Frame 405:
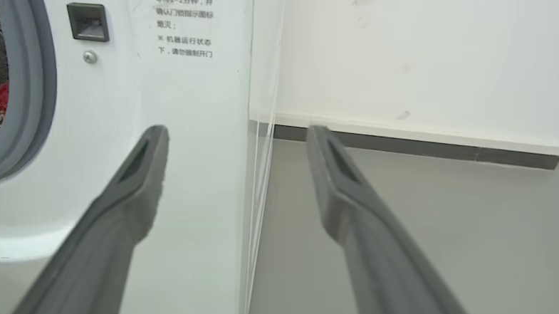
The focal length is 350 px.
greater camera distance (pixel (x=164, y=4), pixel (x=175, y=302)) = Pixel (x=175, y=302).
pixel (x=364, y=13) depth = 0.738 m.
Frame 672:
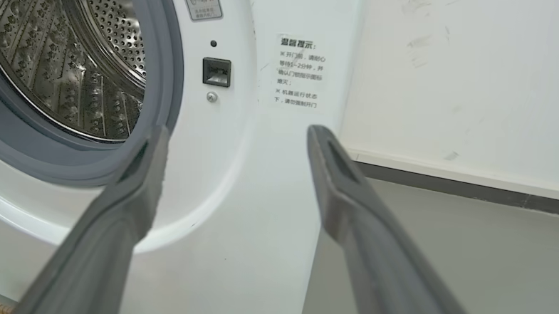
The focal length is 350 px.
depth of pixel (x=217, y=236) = 0.336 m.
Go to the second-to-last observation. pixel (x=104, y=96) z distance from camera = 0.216 m.
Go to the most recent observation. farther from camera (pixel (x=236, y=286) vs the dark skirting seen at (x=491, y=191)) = The dark skirting seen at (x=491, y=191).
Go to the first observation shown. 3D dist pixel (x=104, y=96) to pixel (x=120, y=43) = 0.043 m.
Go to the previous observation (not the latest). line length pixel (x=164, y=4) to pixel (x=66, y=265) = 0.135 m.
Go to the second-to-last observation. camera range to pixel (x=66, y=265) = 0.063 m.
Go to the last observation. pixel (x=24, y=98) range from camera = 0.438 m.
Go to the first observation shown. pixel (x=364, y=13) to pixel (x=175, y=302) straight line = 0.662 m.
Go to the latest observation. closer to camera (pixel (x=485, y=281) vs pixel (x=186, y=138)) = Pixel (x=186, y=138).
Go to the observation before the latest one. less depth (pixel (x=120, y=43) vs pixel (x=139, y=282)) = Pixel (x=120, y=43).
